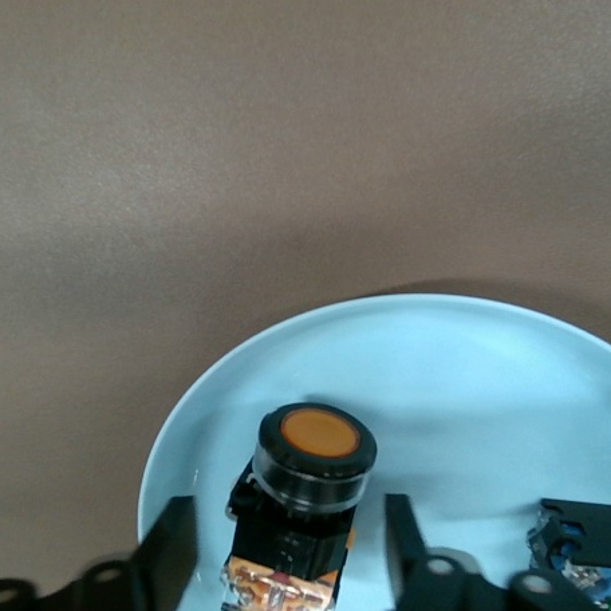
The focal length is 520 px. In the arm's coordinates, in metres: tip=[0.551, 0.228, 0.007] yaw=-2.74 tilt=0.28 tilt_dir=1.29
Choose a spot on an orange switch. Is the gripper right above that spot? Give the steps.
Orange switch: at (300, 515)
Going straight down, the gripper lands at: (291, 520)
Gap right in the picture: about 0.007 m
Gap up in the picture: about 0.014 m
Picture right, in the arm's axes = (cos(yaw), sin(yaw)) = (cos(-2.74), sin(-2.74)) = (-0.920, -0.391)
Picture up, in the arm's axes = (-sin(yaw), cos(yaw)) = (0.391, -0.920)
Move = gap right * picture right + gap up * picture up = 0.007 * (-0.920, -0.391) + 0.014 * (0.391, -0.920) = (-0.001, -0.016) m
New position = tip + move = (0.551, 0.228) + (-0.001, -0.016) = (0.550, 0.212) m
Length of the move = sqrt((-0.001)^2 + (-0.016)^2) = 0.016 m
Lined up (within 0.02 m)? 0.016 < 0.02, so yes
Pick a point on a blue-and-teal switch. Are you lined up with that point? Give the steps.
Blue-and-teal switch: at (610, 567)
Going straight down, the gripper lands at: (291, 520)
Gap right in the picture: about 0.091 m
Gap up in the picture: about 0.004 m
Picture right, in the arm's axes = (cos(yaw), sin(yaw)) = (cos(-2.74), sin(-2.74)) = (-0.920, -0.391)
Picture up, in the arm's axes = (-sin(yaw), cos(yaw)) = (0.391, -0.920)
Move = gap right * picture right + gap up * picture up = 0.091 * (-0.920, -0.391) + 0.004 * (0.391, -0.920) = (-0.082, -0.039) m
New position = tip + move = (0.551, 0.228) + (-0.082, -0.039) = (0.469, 0.189) m
Length of the move = sqrt((-0.082)^2 + (-0.039)^2) = 0.091 m
Lined up (within 0.02 m)? 0.091 >= 0.02, so no
